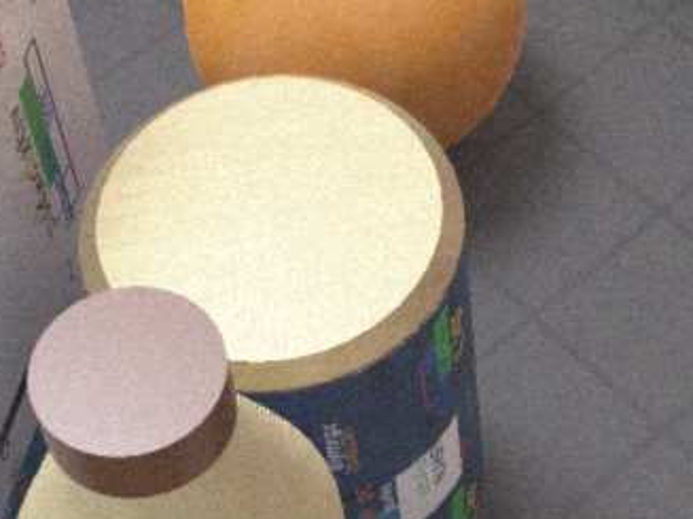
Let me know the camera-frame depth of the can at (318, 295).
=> 452 mm.
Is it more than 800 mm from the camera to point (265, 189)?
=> No.
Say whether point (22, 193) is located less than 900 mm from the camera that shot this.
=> Yes.
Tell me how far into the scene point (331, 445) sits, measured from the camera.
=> 465 mm.
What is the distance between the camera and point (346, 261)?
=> 455 mm.
